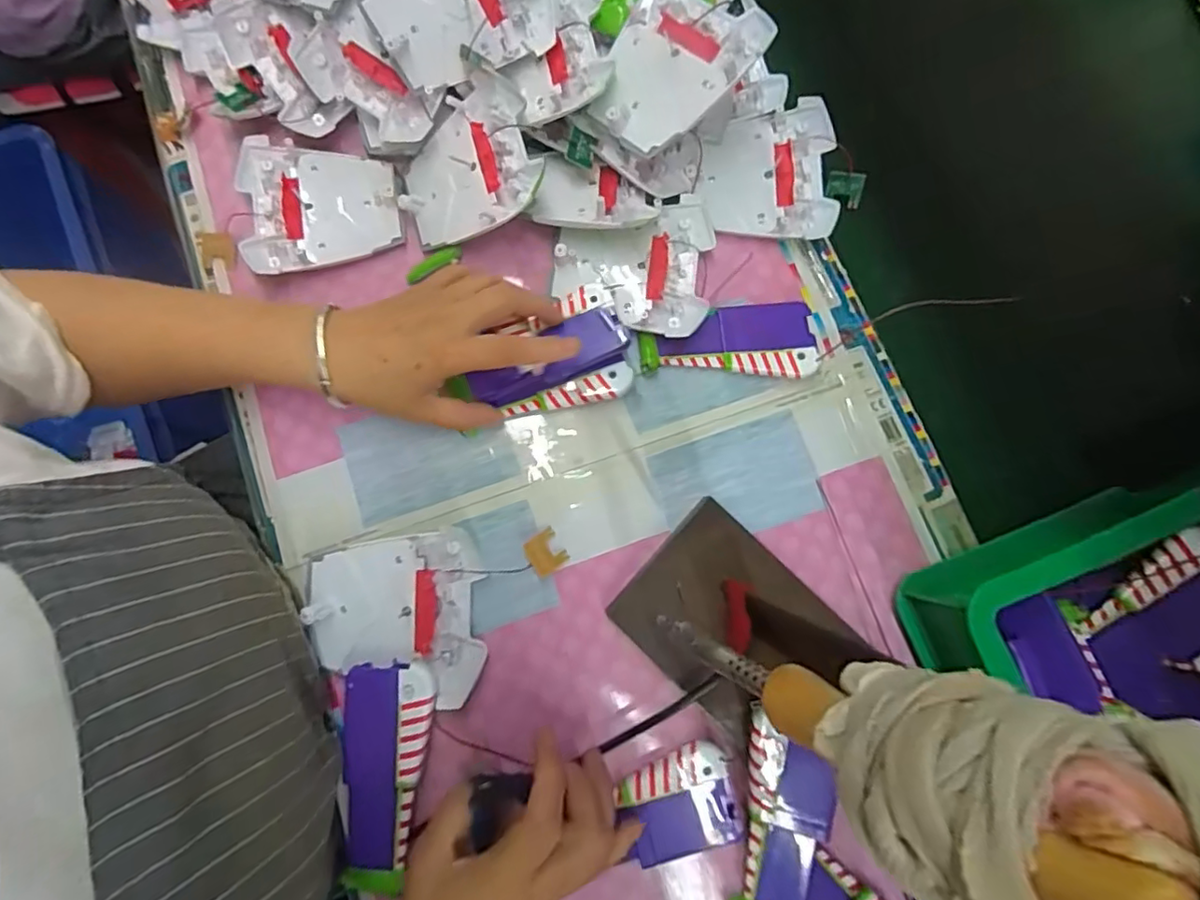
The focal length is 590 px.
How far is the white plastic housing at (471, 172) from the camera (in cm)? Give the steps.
Edges: (519, 107), (418, 237)
Real size ≈ 11.4 cm
Apparent size = sqrt((519 - 418)^2 + (237 - 107)^2) = 165 px
Depth = focal length * real size / apparent size = 590 * 11.4 / 165 = 40.8 cm
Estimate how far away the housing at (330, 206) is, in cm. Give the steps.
Edges: (235, 187), (398, 187)
Real size ≈ 11.7 cm
Apparent size = 398 - 235 = 163 px
Depth = focal length * real size / apparent size = 590 * 11.7 / 163 = 42.3 cm
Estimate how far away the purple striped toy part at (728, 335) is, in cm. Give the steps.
Edges: (655, 348), (818, 339)
Real size ≈ 11.5 cm
Apparent size = sqrt((818 - 655)^2 + (348 - 339)^2) = 163 px
Depth = focal length * real size / apparent size = 590 * 11.5 / 163 = 41.6 cm
